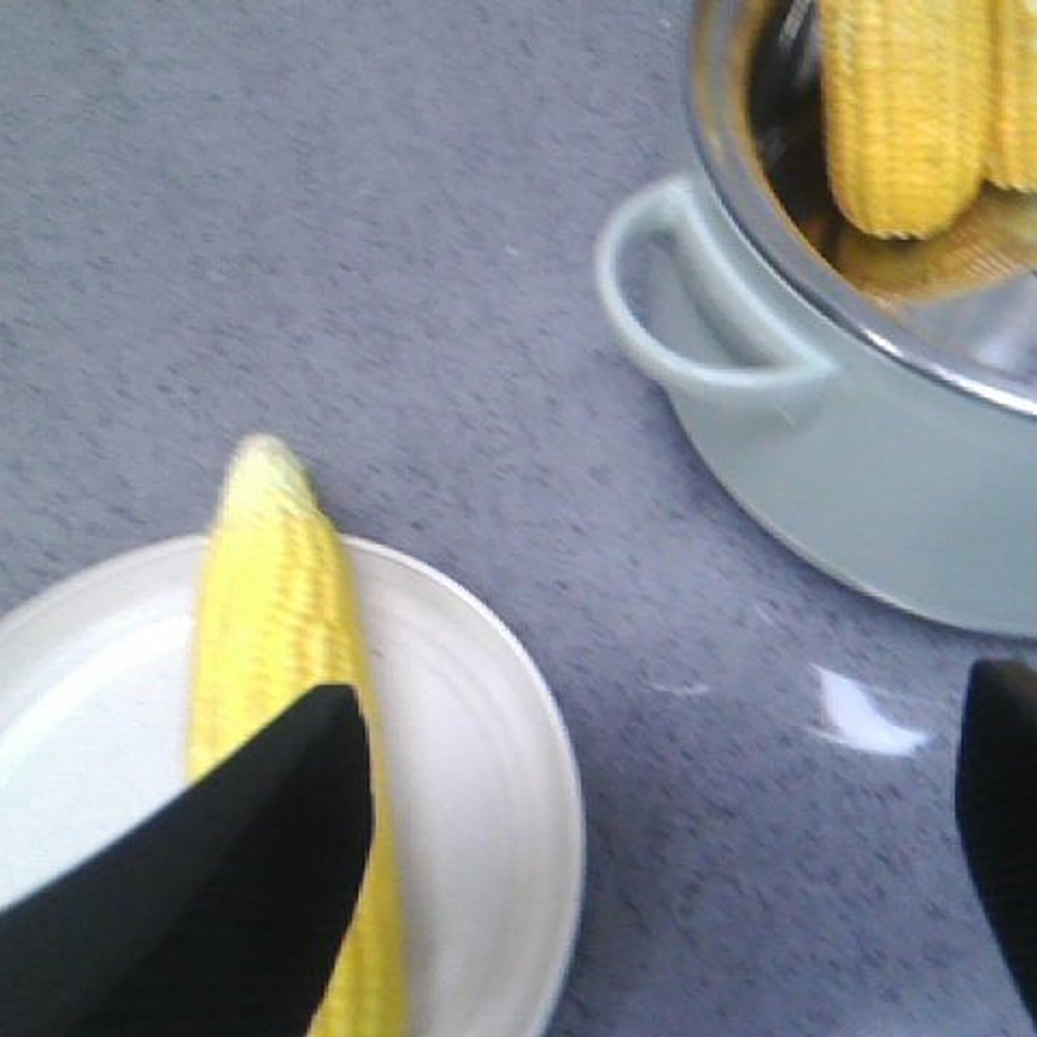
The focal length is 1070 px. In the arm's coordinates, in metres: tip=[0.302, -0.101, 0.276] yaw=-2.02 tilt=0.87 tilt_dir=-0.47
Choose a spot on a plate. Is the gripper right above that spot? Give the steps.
Plate: at (93, 653)
Spot straight below the gripper: (625, 929)
Gap right in the image ≈ -0.159 m
Gap up in the image ≈ 0.074 m
Image right, in the arm's axes = (cos(yaw), sin(yaw)) = (cos(-2.02), sin(-2.02)) = (-0.434, -0.901)
Image up, in the arm's axes = (-sin(yaw), cos(yaw)) = (0.901, -0.434)
Move = gap right * image right + gap up * image up = -0.159 * (-0.434, -0.901) + 0.074 * (0.901, -0.434) = (0.136, 0.111) m
New position = tip + move = (0.302, -0.101) + (0.136, 0.111) = (0.438, 0.010) m
Length of the move = sqrt(0.136^2 + 0.111^2) = 0.176 m
Lined up (within 0.02 m)? 0.176 >= 0.02, so no
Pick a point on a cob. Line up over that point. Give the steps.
Cob: at (906, 63)
Spot straight below the gripper: (625, 929)
Gap right in the image ≈ 0.076 m
Gap up in the image ≈ 0.223 m
Image right, in the arm's axes = (cos(yaw), sin(yaw)) = (cos(-2.02), sin(-2.02)) = (-0.434, -0.901)
Image up, in the arm's axes = (-sin(yaw), cos(yaw)) = (0.901, -0.434)
Move = gap right * image right + gap up * image up = 0.076 * (-0.434, -0.901) + 0.223 * (0.901, -0.434) = (0.168, -0.165) m
New position = tip + move = (0.302, -0.101) + (0.168, -0.165) = (0.470, -0.266) m
Length of the move = sqrt(0.168^2 + (-0.165)^2) = 0.235 m
Lined up before the move (within 0.02 m)? 0.235 >= 0.02, so no
